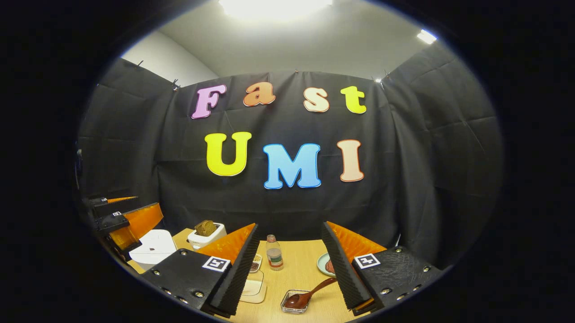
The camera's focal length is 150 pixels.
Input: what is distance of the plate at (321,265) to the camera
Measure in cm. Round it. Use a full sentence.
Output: In this image, the depth of the plate at (321,265) is roughly 44 cm.
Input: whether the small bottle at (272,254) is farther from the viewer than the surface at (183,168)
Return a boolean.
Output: False
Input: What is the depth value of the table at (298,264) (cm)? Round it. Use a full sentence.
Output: The z-distance from the camera to the table at (298,264) is 48 cm.
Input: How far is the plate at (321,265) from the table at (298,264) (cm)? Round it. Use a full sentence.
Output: The table at (298,264) lies at a distance from the plate at (321,265) of about 10 cm.
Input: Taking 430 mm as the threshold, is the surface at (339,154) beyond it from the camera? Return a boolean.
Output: True
